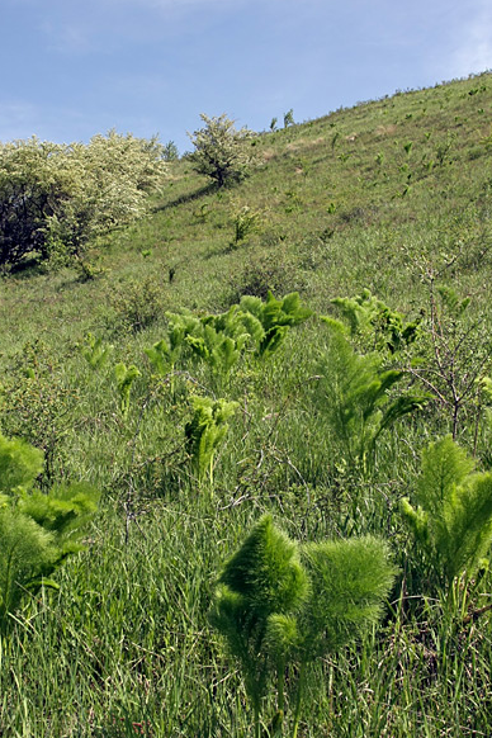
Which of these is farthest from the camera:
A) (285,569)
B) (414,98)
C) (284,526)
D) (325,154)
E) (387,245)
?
(414,98)

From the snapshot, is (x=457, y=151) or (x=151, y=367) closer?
(x=151, y=367)

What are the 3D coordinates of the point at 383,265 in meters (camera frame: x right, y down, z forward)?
(2.21, -1.66, 9.80)

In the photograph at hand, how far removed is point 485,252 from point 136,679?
851 cm

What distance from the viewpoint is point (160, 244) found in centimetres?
2122

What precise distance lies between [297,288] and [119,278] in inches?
289

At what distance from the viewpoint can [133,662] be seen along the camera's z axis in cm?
162

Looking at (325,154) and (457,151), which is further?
(325,154)

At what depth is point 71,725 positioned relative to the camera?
1372 millimetres

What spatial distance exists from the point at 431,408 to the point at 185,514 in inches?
72.1

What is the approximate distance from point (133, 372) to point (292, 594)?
2.92 meters

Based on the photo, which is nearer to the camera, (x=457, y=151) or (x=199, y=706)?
(x=199, y=706)

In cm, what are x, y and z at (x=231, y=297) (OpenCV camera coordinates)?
(-26, -119, 997)

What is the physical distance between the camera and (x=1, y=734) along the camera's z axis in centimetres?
135

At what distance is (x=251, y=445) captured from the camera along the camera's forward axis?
3289 millimetres

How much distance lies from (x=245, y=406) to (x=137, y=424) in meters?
0.85

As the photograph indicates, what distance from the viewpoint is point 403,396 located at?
2817mm

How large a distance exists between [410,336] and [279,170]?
25.8m

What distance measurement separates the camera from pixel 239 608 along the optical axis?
1.29 m

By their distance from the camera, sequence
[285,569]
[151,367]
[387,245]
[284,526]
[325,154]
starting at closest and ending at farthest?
[285,569] < [284,526] < [151,367] < [387,245] < [325,154]

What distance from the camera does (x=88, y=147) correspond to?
1112 inches

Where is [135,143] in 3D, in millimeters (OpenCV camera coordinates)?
(-6244, -12474, 33260)

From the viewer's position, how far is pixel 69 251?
64.8ft
